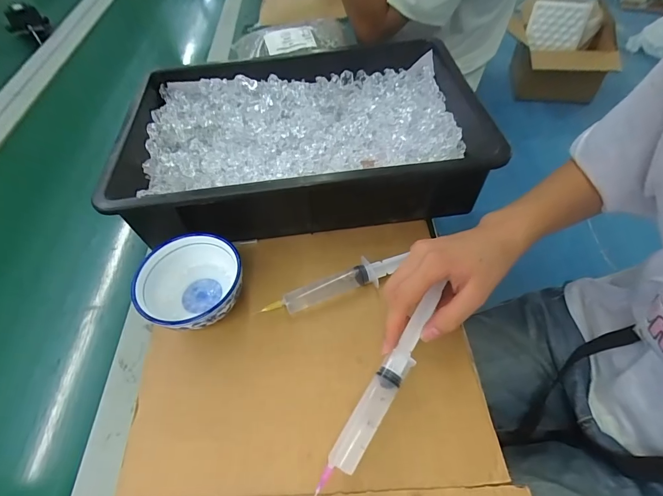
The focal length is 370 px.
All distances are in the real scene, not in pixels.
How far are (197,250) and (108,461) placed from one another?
19.5cm

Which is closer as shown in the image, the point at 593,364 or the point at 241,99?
the point at 593,364

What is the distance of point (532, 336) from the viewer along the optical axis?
44.2cm

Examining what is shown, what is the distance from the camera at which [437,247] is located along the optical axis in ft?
0.974

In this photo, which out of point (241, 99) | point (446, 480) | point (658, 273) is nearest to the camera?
point (446, 480)

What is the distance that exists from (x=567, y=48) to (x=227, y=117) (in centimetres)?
191.1

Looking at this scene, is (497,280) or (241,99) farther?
(241,99)

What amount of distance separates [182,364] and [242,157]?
0.863 ft

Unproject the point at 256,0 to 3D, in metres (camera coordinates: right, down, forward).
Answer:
(-0.207, -0.681, 1.011)

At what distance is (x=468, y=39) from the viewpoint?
2.622 ft

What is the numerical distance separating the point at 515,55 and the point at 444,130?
1.746m

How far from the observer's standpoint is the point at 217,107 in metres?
0.526

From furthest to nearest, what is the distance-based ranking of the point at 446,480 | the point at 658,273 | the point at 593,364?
the point at 593,364, the point at 658,273, the point at 446,480

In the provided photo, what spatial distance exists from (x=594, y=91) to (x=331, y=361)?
203.5 cm

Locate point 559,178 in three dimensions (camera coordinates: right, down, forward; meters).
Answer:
(0.224, -0.068, 0.360)

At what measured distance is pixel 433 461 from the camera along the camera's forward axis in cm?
28.5

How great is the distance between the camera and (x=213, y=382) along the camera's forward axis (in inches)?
12.94

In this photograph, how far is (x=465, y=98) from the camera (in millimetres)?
472

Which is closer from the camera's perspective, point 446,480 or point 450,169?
point 446,480

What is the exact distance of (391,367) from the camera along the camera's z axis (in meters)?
0.288

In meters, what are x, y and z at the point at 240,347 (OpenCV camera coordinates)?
(-0.086, 0.095, 0.349)

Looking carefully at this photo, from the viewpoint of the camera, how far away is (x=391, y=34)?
0.685 m

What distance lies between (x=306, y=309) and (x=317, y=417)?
0.102 metres
